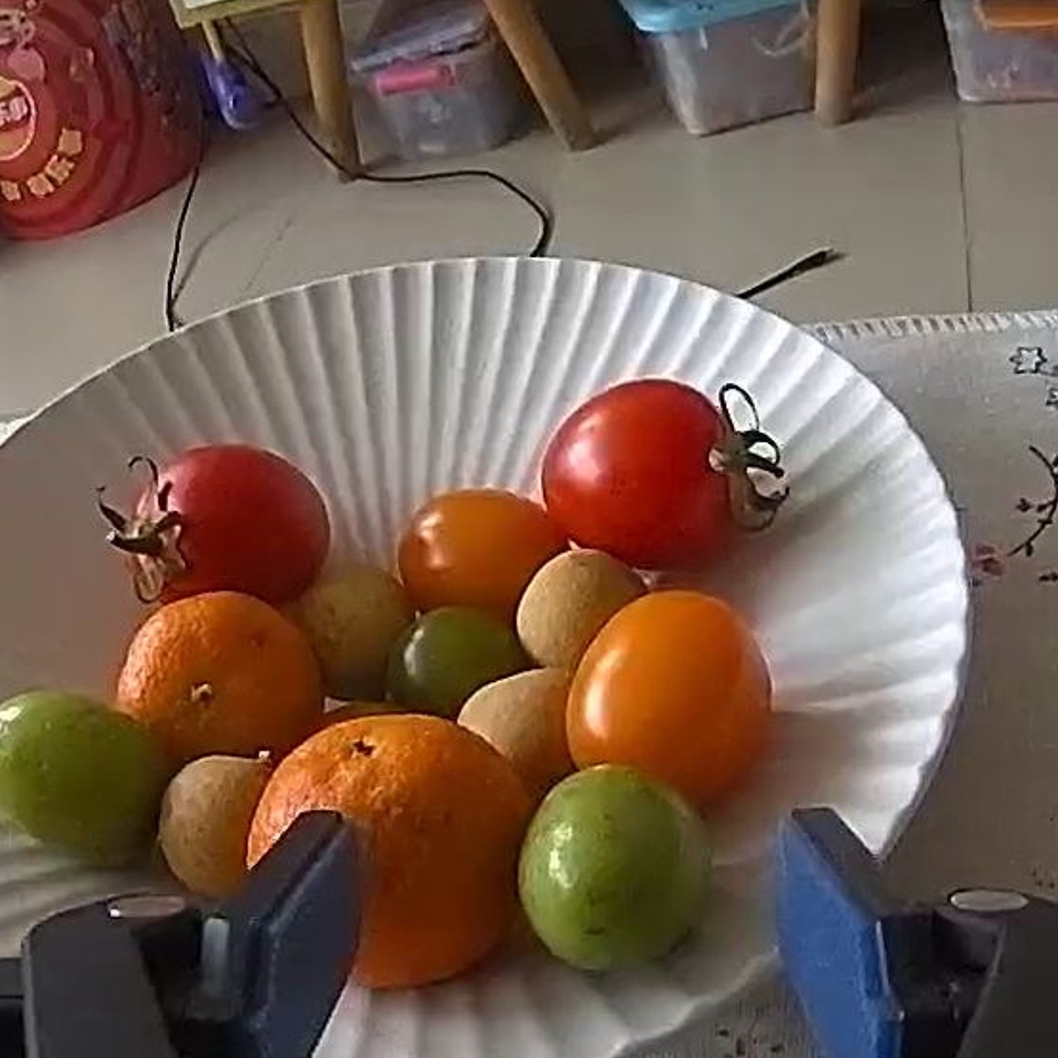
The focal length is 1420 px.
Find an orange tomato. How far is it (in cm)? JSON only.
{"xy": [668, 692], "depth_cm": 21.1}
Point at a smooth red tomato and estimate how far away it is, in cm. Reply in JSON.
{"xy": [656, 477], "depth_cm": 25.0}
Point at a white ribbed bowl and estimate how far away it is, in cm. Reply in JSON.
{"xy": [403, 382], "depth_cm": 31.5}
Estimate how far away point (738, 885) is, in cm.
19.8
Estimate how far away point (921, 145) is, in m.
1.071
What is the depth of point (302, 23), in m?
1.151
